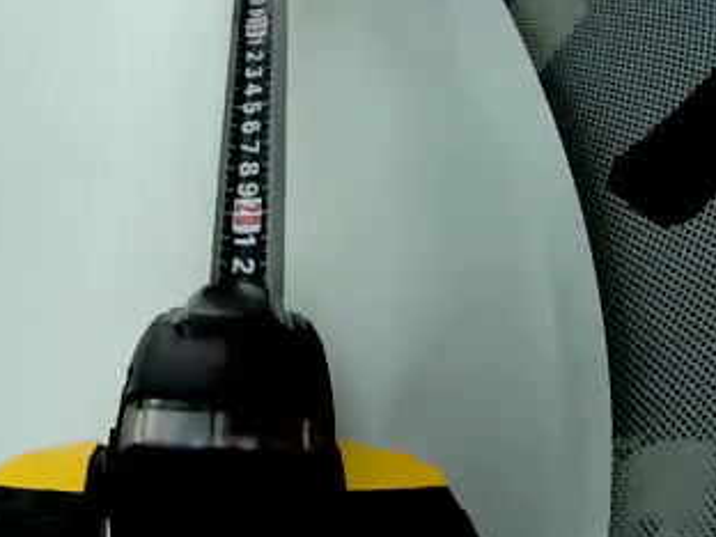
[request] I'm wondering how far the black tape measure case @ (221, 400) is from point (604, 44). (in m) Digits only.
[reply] 0.283
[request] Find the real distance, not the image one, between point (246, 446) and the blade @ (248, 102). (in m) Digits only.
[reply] 0.166
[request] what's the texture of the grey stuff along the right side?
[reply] it's a mesh with lots of tiny holes.
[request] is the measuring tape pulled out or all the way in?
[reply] pulled out
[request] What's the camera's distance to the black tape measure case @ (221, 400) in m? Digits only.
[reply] 0.078
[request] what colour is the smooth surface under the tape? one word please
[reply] white
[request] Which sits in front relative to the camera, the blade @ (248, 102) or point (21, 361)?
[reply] point (21, 361)
